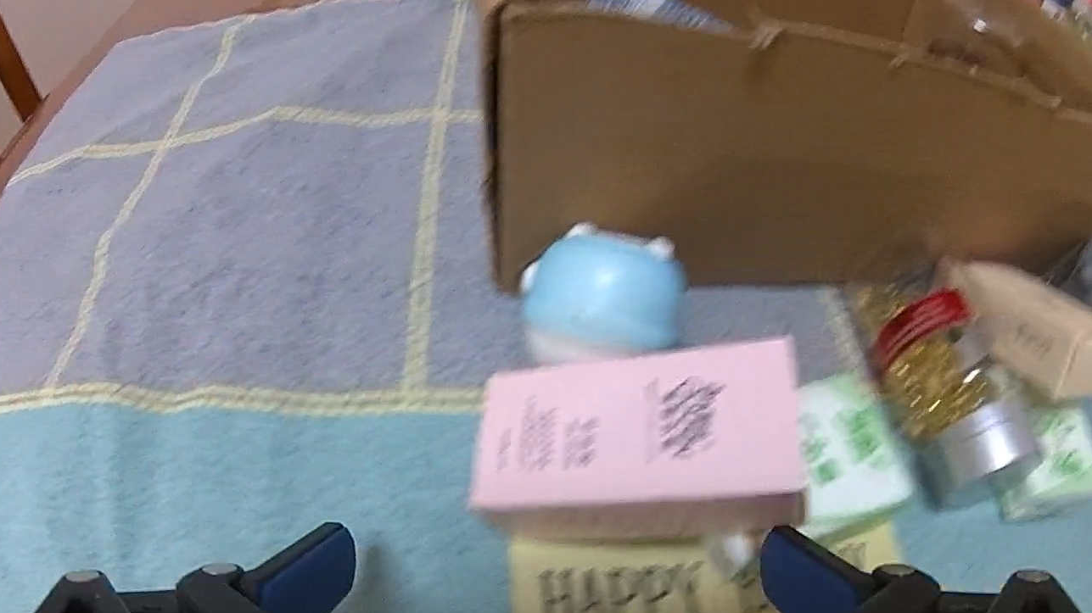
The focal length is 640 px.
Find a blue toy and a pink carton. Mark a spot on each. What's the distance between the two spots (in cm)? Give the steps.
Blue toy: pixel (605, 294), depth ≈ 16.9 cm
Pink carton: pixel (685, 443), depth ≈ 14.0 cm
Offset in the image plane ≈ 4.0 cm
Depth offset = 16.9 - 14.0 = 2.9 cm
Distance = sqrt(offset in the image plane^2 + depth offset^2) = sqrt(4.0^2 + 2.9^2) = 4.9 cm
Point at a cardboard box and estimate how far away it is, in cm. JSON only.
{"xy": [798, 144], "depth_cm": 16.1}
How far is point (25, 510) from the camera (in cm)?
15.5
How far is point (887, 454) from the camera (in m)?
0.169
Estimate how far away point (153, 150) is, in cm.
25.5
